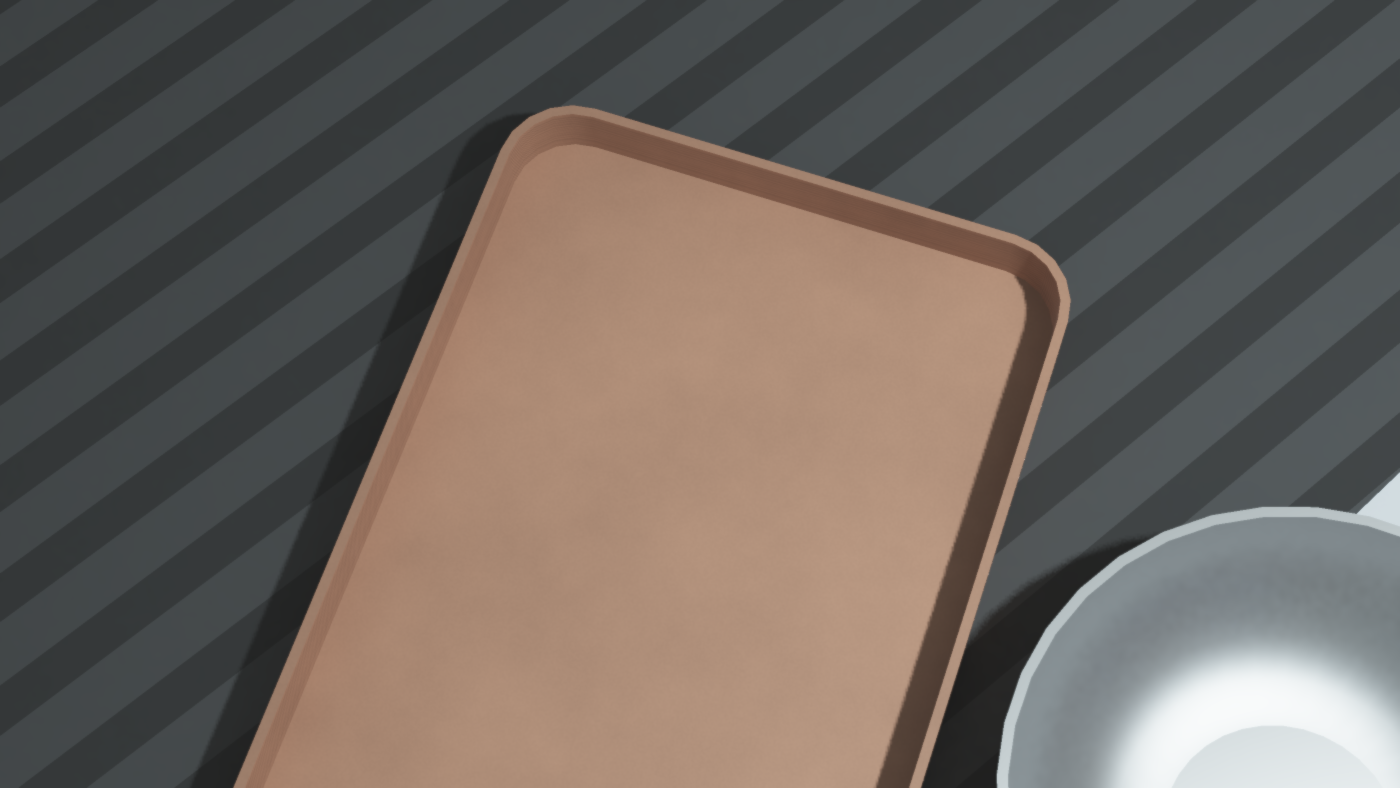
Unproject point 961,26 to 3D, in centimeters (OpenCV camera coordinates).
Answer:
(8.7, -12.2, 86.3)

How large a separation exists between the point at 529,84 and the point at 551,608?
0.182m

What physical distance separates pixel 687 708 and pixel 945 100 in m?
0.223

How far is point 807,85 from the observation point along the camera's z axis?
85.5cm

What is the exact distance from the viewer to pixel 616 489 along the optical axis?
79.8cm

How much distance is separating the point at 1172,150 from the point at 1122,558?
168 mm

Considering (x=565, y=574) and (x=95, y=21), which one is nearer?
(x=565, y=574)

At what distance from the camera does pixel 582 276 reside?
0.826 meters

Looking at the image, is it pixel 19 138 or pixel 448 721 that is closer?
pixel 448 721

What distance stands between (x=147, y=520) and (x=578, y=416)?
136 mm

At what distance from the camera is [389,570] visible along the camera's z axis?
788mm

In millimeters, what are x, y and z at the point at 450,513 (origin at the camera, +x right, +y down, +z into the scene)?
(-76, 37, 795)

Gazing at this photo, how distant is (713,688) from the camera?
2.536 ft

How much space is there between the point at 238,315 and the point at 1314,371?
0.340 meters

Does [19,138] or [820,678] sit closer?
[820,678]

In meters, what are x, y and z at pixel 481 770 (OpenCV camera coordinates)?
(-0.064, 0.111, 0.764)

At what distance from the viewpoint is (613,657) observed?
0.777m

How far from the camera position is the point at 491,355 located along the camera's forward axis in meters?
0.815

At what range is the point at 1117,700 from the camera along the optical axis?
76.0 cm

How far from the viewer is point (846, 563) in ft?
2.585

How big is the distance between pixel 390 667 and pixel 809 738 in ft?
0.416
